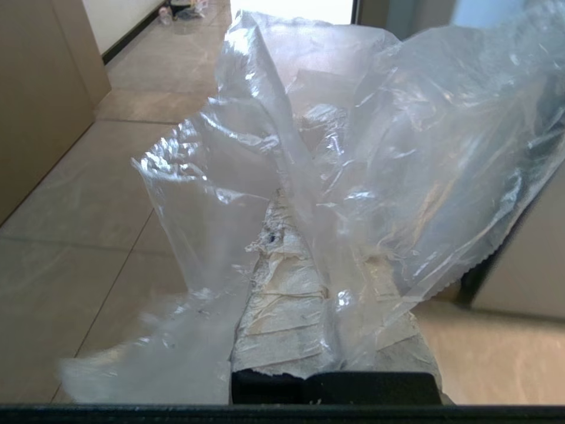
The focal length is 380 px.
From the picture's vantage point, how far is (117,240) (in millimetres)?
1000

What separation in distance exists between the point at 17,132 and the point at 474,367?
1288 mm

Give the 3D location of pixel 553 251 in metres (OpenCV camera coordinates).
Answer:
(0.487, 0.071, 0.686)

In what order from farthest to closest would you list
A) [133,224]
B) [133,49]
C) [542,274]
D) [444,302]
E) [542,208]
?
1. [133,49]
2. [133,224]
3. [444,302]
4. [542,274]
5. [542,208]

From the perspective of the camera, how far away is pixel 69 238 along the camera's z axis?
3.301ft

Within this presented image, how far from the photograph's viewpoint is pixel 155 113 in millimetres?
1467

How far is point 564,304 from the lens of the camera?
78.2 centimetres

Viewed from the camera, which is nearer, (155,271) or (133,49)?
(155,271)

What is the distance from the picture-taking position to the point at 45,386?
0.730 meters

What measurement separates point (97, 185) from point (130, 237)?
265mm

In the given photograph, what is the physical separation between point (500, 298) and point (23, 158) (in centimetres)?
128.5

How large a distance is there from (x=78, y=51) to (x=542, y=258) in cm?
150.7

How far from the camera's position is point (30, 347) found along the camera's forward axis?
786mm

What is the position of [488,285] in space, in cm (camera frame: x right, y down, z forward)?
(41.4, 14.8, 76.8)

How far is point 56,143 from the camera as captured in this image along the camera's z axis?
4.018ft

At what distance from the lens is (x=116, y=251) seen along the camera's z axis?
97.3 centimetres

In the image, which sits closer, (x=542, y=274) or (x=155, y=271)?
(x=542, y=274)
